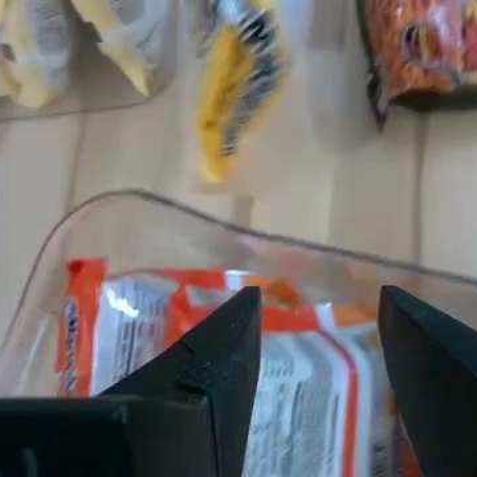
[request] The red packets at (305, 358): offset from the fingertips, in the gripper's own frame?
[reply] left: 4 millimetres / down: 41 millimetres / forward: 37 millimetres
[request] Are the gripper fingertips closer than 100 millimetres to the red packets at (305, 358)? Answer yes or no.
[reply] yes
